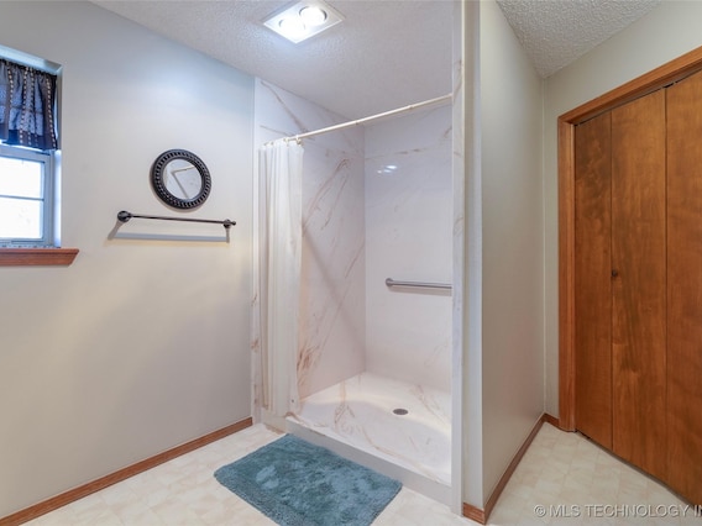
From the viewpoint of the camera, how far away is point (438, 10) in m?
1.72

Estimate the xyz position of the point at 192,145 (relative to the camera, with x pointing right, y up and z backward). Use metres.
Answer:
(-0.91, 0.68, -2.13)

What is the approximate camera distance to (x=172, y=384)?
2.06 m

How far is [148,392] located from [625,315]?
258 centimetres

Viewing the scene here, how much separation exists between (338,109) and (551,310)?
221cm

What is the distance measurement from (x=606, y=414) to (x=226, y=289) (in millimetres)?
2347

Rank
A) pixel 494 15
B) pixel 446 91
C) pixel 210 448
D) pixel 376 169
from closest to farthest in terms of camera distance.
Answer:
pixel 494 15
pixel 210 448
pixel 446 91
pixel 376 169

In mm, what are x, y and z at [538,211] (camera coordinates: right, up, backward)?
(1197, 327, -2261)

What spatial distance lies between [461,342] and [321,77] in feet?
6.25

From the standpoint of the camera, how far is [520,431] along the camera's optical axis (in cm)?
199

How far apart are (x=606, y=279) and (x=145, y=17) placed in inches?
111

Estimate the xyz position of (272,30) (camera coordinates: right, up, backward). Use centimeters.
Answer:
(-40, 121, -190)

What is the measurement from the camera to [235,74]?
7.58 ft

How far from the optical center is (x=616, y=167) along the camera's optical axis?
1.93 m

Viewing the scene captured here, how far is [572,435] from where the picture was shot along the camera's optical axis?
2.19 metres

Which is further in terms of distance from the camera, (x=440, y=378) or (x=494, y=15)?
(x=440, y=378)

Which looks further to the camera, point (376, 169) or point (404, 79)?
point (376, 169)

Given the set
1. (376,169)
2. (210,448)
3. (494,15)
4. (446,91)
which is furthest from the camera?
(376,169)

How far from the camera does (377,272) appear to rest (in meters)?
3.28

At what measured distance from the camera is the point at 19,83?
5.33 feet

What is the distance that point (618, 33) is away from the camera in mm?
1863

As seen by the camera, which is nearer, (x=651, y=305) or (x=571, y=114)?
(x=651, y=305)

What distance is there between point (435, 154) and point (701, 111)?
1613mm
